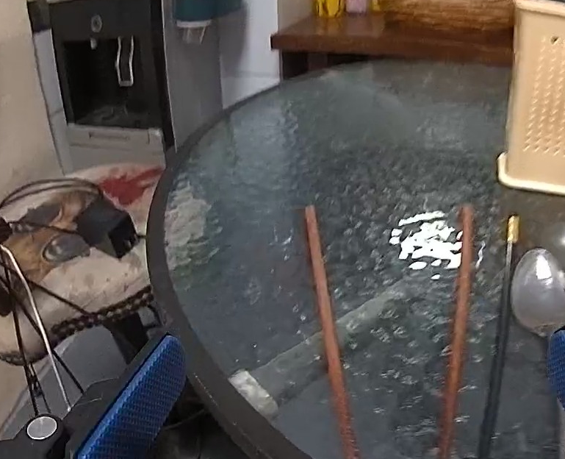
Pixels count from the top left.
For the basin @ x=442, y=9 and the steel spoon @ x=541, y=292, which is farther from the camera?
[A] the steel spoon
[B] the basin

B

is the dark chopstick @ x=497, y=369 further away than 9.6 cm from cam
[A] Yes
[B] No

A

Estimate the camera's range to point x=335, y=440.
[A] 18.8 cm
[B] 57.4 cm
[C] 32.9 cm

A

Compared with point x=37, y=49, is point x=268, y=371 closer to the camera?
[A] Yes
[B] No

A

What's the z-distance of point x=266, y=304 from the camera?
[A] 3.1 cm
[B] 6.4 cm
[C] 13.1 cm
[D] 26.8 cm

D

Point x=479, y=199 — depth?
[A] 72.6 cm
[B] 33.8 cm
[C] 15.8 cm
[D] 155.9 cm

B

How far from the camera would you say point x=66, y=287 is?
[A] 67.4 cm
[B] 45.3 cm
[C] 30.5 cm

B

How far are the steel spoon @ x=541, y=292 and the basin @ x=442, y=9 from each other?
[A] 54.5 cm
[B] 36.9 cm
[C] 80.7 cm
[D] 119.3 cm

C

